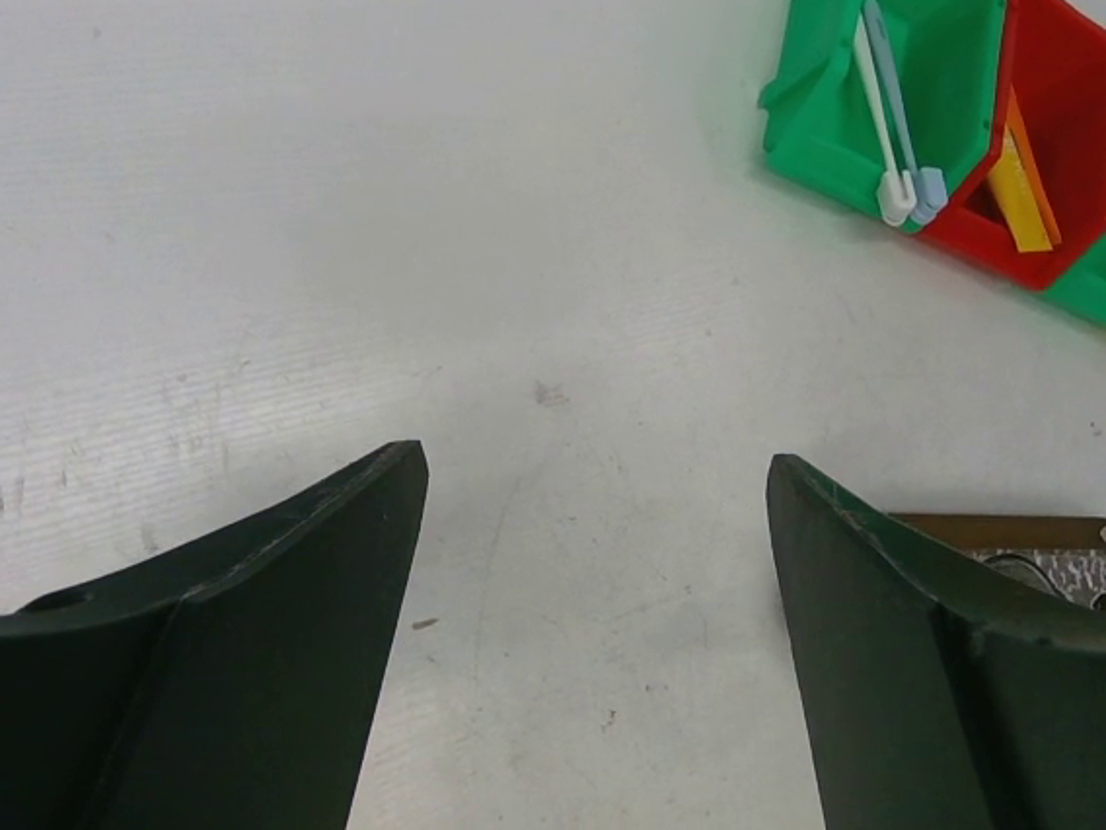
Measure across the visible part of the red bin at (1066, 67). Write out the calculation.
Actual span ≈ 18.5 cm
Edges: (999, 274), (1088, 20)
Apparent span = sqrt((1088 - 999)^2 + (274 - 20)^2) = 269 px
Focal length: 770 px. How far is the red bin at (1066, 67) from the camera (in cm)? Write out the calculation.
Distance from the camera = focal length * actual span / apparent span = 770 * 18.5 / 269 = 53.0 cm
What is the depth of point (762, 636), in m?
0.448
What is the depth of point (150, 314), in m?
0.336
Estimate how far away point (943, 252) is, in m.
0.547
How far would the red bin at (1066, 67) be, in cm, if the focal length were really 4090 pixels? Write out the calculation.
Distance from the camera = focal length * actual span / apparent span = 4090 * 18.5 / 269 = 281.3 cm
